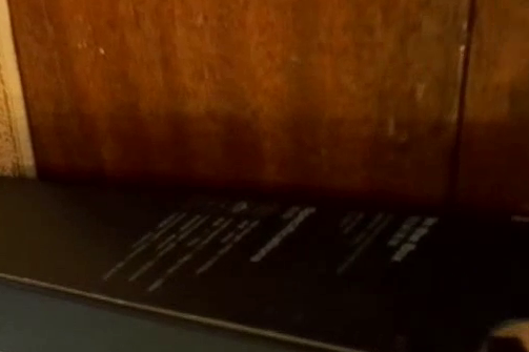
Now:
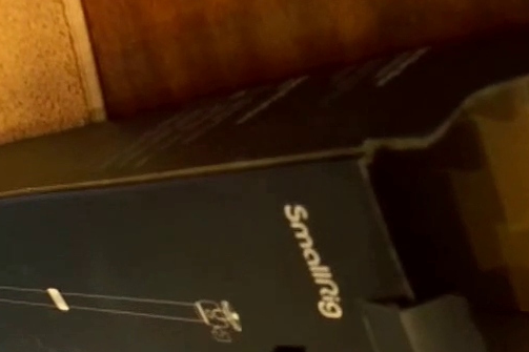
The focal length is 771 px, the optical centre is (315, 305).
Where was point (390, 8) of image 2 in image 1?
[305, 139]
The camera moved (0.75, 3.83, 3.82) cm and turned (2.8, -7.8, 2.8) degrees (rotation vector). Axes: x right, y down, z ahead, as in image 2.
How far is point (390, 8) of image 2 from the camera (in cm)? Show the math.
Match in image 1: (305, 139)
Lens distortion: small
Without the rotation = (305, 139) rotated by (-2.8, 7.8, -2.8) degrees = (403, 175)
Parallax in y = 175 - 8 = 167 px
Pixels from centre = 175 - 305 = -130 px
Depth = (focal length * move down - pixels from centre * move ahead) / parallax = (771 * 3.83 - (-130) * 3.82) / 167 = (2952.93 - (-496.6)) / 167 = 3449.53 / 167 = 20.7 cm
